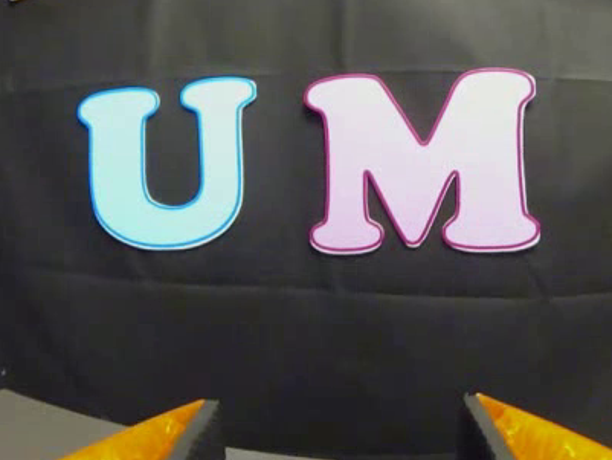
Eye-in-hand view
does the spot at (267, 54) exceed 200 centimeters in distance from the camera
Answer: no
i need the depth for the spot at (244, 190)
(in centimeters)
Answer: 74.1 centimeters
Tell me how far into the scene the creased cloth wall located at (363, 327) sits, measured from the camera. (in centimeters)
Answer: 72.3 centimeters
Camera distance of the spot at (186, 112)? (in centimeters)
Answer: 75.1 centimeters
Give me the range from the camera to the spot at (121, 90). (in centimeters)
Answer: 77.3 centimeters
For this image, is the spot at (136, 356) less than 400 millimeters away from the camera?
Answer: no
